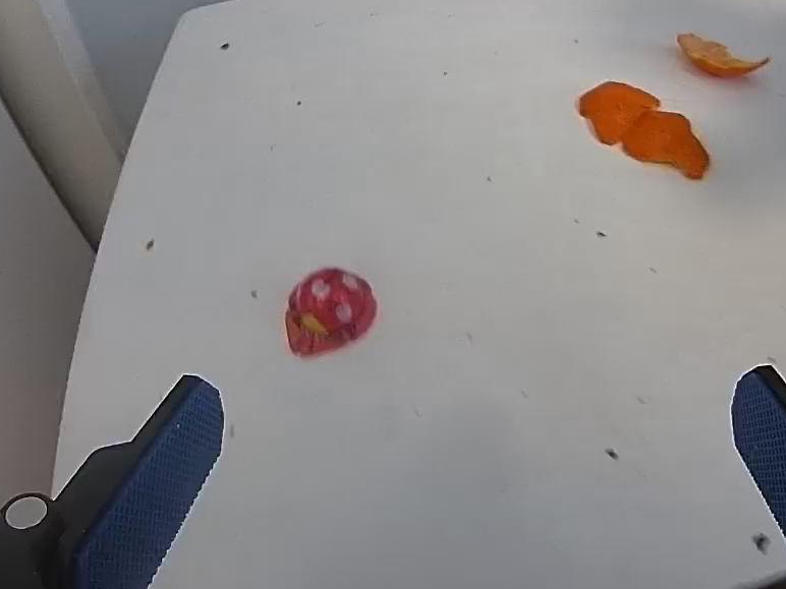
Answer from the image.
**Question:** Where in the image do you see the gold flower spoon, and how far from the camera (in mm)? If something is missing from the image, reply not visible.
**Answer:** not visible

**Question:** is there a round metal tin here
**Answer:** No

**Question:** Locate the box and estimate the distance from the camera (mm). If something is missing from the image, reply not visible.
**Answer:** not visible

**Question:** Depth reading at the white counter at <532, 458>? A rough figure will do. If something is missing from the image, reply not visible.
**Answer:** 168 millimetres

